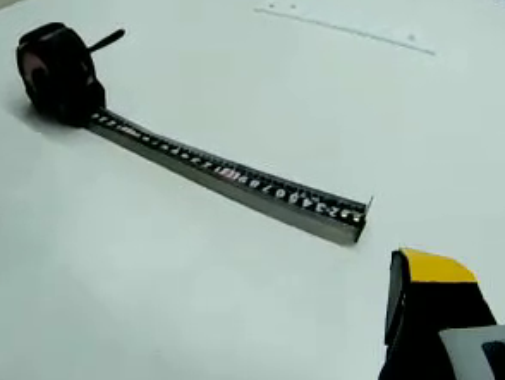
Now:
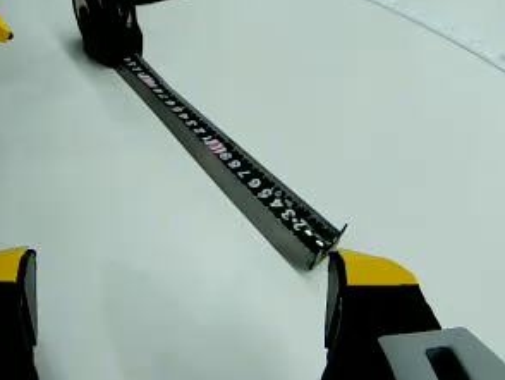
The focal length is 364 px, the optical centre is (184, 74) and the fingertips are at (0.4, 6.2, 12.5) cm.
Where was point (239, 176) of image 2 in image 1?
[264, 192]
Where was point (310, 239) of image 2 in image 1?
[346, 219]
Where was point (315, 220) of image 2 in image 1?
[344, 204]
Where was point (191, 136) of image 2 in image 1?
[200, 172]
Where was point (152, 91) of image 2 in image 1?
[139, 141]
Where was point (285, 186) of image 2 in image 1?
[307, 186]
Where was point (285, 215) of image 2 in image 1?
[319, 209]
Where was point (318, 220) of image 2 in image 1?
[346, 203]
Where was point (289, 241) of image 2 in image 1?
[330, 228]
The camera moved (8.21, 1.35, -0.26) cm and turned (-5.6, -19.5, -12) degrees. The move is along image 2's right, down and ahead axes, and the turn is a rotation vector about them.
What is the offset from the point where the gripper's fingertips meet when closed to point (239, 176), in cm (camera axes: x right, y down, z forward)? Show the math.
Same point in image 1: (264, 192)
Lens distortion: small
With the camera's turn undone = (264, 192) rotated by (5.6, 19.5, 12) degrees = (377, 196)
Shift in x = 377 - 239 = 138 px
Pixels from centre = 377 - 184 = 193 px
Depth = (focal length * move right - pixels from centre * move ahead) / shift = (364 * 8.21 - 193 * (-0.26)) / 138 = (2988.44 - (-50.18)) / 138 = 3038.62 / 138 = 22.0 cm
Right of the camera: about 3.5 cm
Down from the camera: about 6.4 cm
Offset = (right, down, depth) - fingertips = (3.5, 6.4, 22.0) - (0.4, 6.2, 12.5) = (3.1, 0.2, 9.5) cm
Between the fingers? no
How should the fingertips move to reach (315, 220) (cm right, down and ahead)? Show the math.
Same point in image 1: (344, 204)
Lens distortion: large, but it has little effect on this depth
With the camera's turn undone = (344, 204) rotated by (5.6, 19.5, 12) degrees = (477, 240)
Shift in x = 477 - 315 = 162 px
Pixels from centre = 477 - 184 = 293 px
Depth = (focal length * move right - pixels from centre * move ahead) / shift = (364 * 8.21 - 293 * (-0.26)) / 162 = (2988.44 - (-76.18)) / 162 = 3064.62 / 162 = 18.9 cm
Right of the camera: about 7.7 cm
Down from the camera: about 8.5 cm
Offset = (right, down, depth) - fingertips = (7.7, 8.5, 18.9) - (0.4, 6.2, 12.5) = (7.3, 2.3, 6.4) cm
Between the fingers? no
